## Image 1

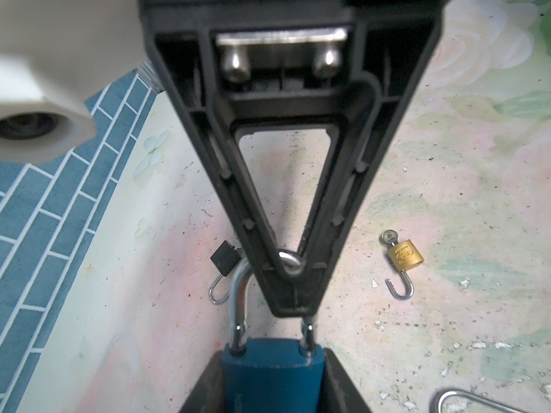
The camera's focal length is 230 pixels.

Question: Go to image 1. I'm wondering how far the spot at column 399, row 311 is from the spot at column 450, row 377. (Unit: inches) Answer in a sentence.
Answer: The real-world distance between the spot at column 450, row 377 and the spot at column 399, row 311 is approximately 1.9 inches.

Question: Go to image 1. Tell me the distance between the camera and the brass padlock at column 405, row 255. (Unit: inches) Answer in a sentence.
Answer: Looking through the camera, the brass padlock at column 405, row 255 is about 7.6 inches away.

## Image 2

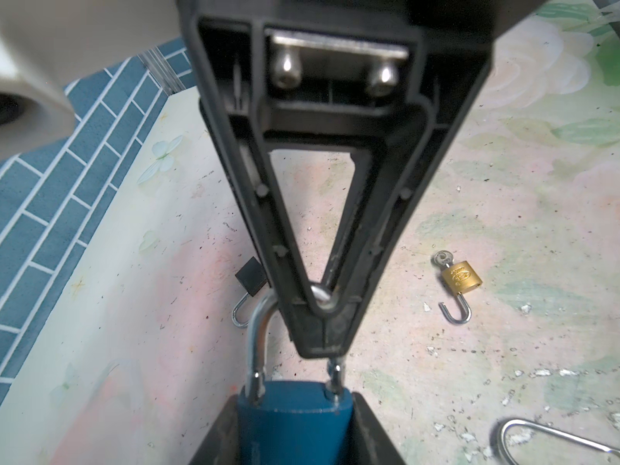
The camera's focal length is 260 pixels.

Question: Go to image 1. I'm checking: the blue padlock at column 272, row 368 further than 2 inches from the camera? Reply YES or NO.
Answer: YES

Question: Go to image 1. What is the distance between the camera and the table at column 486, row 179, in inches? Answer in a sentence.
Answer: The picture puts the table at column 486, row 179 at a depth of 8.0 inches.

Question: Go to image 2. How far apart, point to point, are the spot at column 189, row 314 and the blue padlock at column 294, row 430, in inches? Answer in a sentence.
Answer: From the spot at column 189, row 314 to the blue padlock at column 294, row 430 it is 9.9 inches.

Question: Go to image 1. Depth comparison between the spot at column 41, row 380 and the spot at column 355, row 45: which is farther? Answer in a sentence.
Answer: Of the spot at column 41, row 380 and the spot at column 355, row 45, the camera is farther from the spot at column 41, row 380.

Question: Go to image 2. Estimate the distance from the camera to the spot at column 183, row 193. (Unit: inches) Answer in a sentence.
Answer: The distance from the camera to the spot at column 183, row 193 is 16.1 inches.

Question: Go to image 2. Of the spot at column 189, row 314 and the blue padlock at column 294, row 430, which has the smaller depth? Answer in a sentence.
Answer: Between the spot at column 189, row 314 and the blue padlock at column 294, row 430, the one that comes first in depth is the blue padlock at column 294, row 430.

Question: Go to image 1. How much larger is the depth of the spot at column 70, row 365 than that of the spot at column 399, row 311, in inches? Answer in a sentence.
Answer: The depth gap between the spot at column 399, row 311 and the farther spot at column 70, row 365 is 5.6 inches.

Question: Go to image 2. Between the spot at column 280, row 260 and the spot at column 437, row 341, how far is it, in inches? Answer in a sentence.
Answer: The segment joining the spot at column 437, row 341 and the spot at column 280, row 260 has a length of 7.1 inches.

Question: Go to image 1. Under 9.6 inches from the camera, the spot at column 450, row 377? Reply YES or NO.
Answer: YES

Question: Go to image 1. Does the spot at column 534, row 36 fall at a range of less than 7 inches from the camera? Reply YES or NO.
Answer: NO

